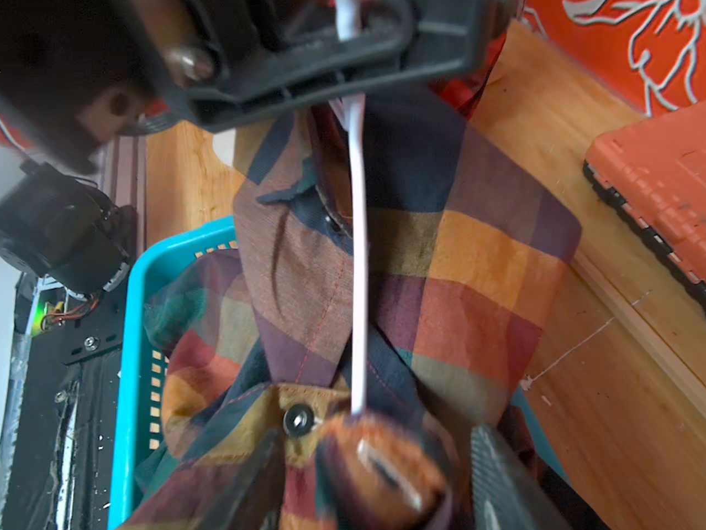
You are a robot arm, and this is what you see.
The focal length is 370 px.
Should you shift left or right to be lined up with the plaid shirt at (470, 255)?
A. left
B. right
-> B. right
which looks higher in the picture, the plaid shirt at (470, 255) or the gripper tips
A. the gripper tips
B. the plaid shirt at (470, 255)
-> B. the plaid shirt at (470, 255)
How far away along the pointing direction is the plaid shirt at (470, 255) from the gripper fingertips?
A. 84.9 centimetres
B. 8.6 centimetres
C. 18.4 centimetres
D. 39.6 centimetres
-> B. 8.6 centimetres
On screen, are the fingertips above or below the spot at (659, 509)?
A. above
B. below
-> A. above
